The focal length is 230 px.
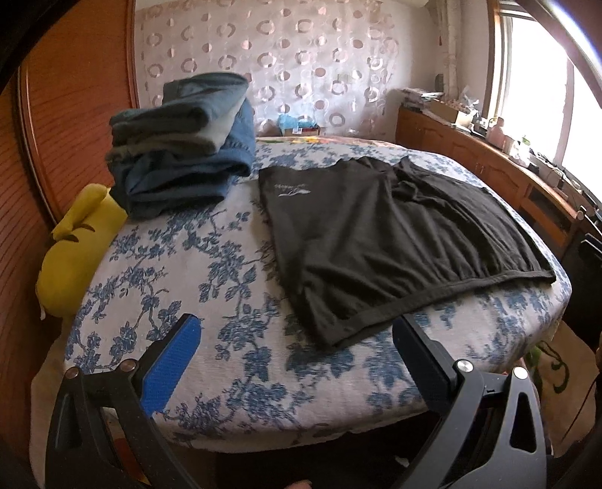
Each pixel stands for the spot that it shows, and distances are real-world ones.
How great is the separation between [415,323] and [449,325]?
0.314 feet

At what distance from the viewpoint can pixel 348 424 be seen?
106 millimetres

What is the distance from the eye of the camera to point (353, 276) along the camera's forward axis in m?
0.18

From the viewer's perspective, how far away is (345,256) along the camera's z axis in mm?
196

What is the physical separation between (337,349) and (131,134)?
0.28 metres

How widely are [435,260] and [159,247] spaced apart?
0.27 m

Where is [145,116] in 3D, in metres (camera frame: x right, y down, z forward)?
(-0.159, -0.145, 0.177)

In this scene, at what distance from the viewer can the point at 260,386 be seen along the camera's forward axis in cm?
12.1

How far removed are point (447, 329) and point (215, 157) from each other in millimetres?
266

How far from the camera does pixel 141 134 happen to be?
185mm

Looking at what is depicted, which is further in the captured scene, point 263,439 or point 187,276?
point 187,276

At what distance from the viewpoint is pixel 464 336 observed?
5.53 inches

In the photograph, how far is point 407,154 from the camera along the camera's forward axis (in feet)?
1.45

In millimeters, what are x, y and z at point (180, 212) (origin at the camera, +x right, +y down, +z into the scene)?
(-138, -50, 253)

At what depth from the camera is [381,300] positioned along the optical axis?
0.16 metres

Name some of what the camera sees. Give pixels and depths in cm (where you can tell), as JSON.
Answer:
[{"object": "blue floral cover", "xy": [196, 271], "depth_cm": 18.7}, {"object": "yellow plush toy", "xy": [79, 245]}]

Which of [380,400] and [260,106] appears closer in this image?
[380,400]

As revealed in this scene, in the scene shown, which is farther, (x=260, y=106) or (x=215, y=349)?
(x=260, y=106)
